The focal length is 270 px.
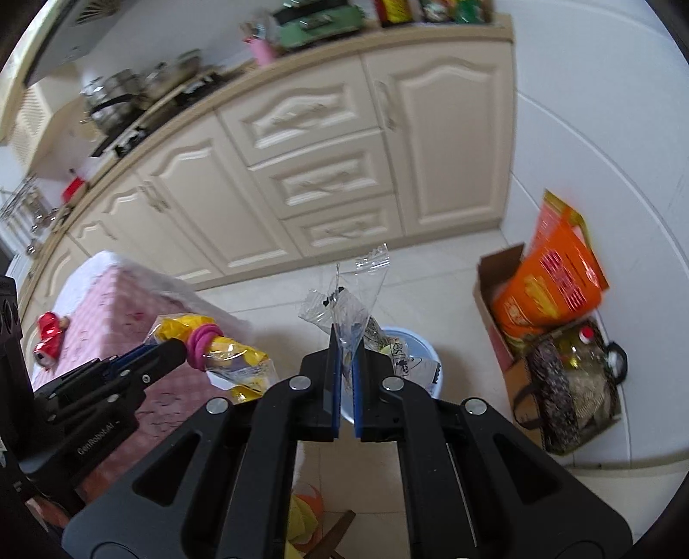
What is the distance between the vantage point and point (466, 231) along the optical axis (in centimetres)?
99.7

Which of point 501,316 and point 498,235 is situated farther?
point 498,235

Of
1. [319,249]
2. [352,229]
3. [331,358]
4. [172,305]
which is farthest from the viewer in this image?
[319,249]

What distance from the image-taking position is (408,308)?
2.995ft

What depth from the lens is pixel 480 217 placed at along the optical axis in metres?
0.918

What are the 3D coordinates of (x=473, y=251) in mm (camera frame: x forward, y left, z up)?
(968, -499, 51)

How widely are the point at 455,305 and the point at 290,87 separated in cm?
84.4

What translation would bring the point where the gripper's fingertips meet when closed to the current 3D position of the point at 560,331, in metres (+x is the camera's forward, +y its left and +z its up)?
(0.308, -0.476, -0.114)

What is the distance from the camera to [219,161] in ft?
2.302

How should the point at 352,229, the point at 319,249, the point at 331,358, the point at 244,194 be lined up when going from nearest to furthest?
the point at 331,358 → the point at 244,194 → the point at 352,229 → the point at 319,249

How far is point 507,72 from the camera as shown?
47.9 cm

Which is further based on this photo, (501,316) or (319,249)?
(319,249)

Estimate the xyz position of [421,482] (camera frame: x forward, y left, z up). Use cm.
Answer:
(4.3, -1.7, -4.9)

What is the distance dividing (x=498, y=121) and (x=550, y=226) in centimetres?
34.9

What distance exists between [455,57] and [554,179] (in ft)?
1.317

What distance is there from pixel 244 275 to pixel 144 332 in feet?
2.995

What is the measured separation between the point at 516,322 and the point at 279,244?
864 mm

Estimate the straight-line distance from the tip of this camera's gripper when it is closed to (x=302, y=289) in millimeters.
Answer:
984

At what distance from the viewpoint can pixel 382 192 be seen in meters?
0.832

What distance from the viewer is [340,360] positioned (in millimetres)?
102

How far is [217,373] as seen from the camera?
0.154m

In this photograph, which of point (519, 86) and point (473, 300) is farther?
point (473, 300)

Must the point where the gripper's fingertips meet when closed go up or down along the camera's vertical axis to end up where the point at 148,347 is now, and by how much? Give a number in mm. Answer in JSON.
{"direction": "down", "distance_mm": 22}

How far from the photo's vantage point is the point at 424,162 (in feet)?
2.437

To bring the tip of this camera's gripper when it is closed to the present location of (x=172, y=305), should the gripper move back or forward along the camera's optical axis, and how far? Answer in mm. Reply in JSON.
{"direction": "forward", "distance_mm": 234}

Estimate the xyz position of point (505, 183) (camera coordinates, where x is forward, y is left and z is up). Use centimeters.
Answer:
(78.7, -56.1, 28.5)

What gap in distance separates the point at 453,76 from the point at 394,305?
76.5 centimetres
